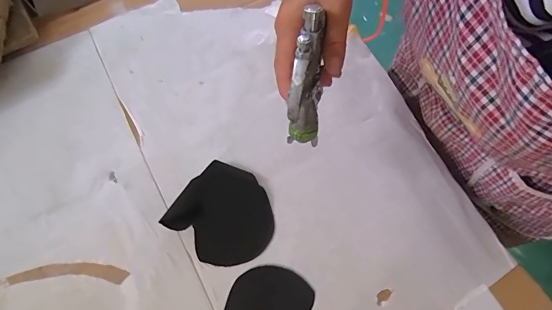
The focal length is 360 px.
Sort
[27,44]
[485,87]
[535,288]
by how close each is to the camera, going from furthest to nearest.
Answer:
[27,44], [535,288], [485,87]

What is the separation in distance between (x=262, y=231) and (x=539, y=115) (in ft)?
1.098

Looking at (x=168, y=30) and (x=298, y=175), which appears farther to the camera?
(x=168, y=30)

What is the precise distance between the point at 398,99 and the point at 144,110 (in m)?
0.369

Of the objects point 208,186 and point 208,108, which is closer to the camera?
point 208,186

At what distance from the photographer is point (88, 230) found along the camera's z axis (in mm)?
465

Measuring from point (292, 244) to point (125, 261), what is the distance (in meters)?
0.210

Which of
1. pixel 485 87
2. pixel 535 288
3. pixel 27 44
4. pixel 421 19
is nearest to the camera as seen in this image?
pixel 485 87

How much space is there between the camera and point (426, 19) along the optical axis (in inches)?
11.57

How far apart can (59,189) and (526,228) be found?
0.671 meters

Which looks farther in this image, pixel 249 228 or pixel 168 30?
pixel 168 30

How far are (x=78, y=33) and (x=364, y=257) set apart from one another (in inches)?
20.62

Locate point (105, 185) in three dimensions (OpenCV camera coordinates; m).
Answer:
(-0.227, 0.040, 0.483)

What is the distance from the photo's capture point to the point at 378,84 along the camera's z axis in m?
0.546

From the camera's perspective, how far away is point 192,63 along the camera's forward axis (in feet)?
1.782

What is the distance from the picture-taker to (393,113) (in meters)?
0.525

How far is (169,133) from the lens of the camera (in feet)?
1.654

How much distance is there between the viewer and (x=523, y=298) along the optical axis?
449 mm

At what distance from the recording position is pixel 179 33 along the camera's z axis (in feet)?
1.834

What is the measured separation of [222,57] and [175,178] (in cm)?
19.8

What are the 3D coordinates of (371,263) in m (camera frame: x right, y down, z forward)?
(0.120, 0.137, 0.459)

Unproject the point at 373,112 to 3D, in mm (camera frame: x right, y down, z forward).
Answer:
(140, -61, 524)

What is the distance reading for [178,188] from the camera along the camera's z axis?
0.477m
